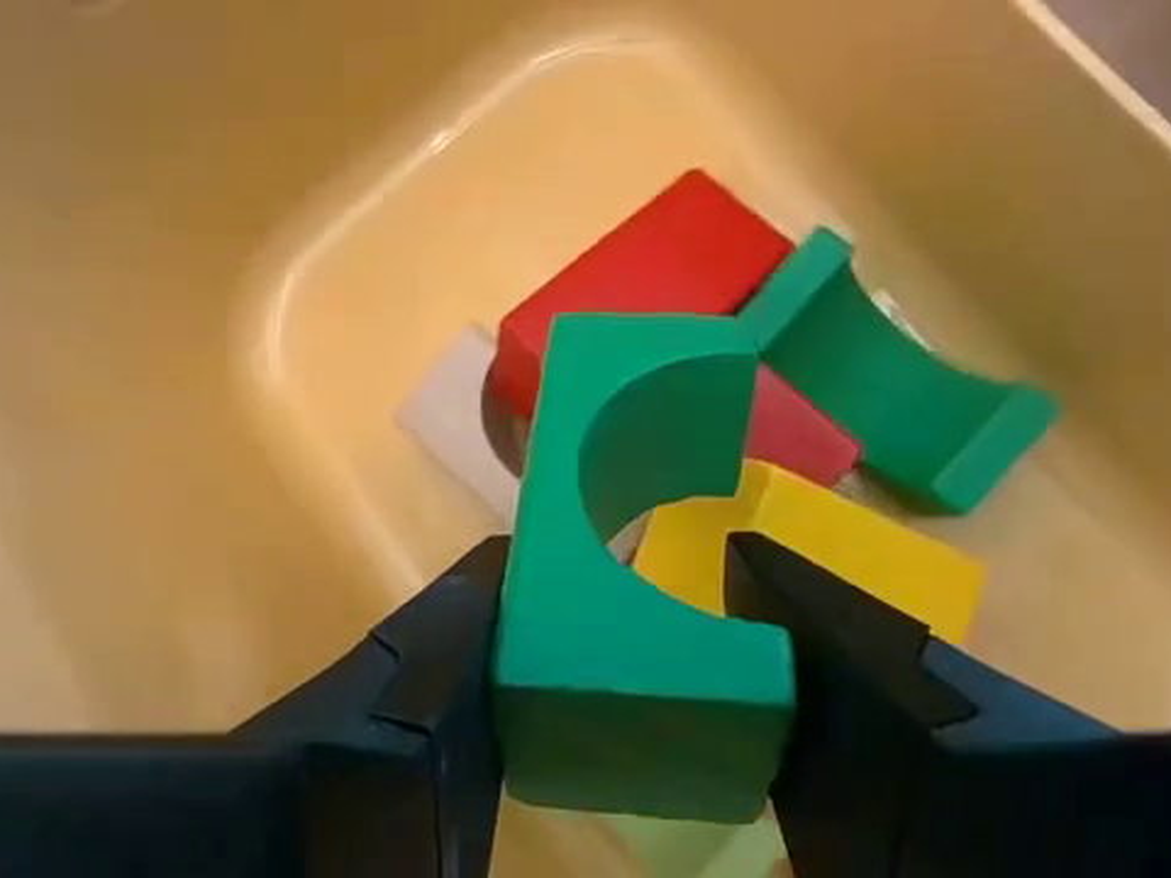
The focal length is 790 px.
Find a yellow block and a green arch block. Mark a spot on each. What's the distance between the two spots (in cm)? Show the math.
Yellow block: pixel (877, 552), depth: about 14.5 cm
Green arch block: pixel (645, 684), depth: about 7.5 cm
Offset in the image plane: about 5.2 cm
Depth offset = 14.5 - 7.5 = 7.0 cm
Distance = sqrt(offset in the image plane^2 + depth offset^2) = sqrt(5.2^2 + 7.0^2) = 8.7 cm
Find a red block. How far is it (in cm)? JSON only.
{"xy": [689, 257], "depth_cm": 16.2}
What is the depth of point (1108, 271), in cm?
13.8
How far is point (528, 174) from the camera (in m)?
0.205
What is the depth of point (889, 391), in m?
0.168
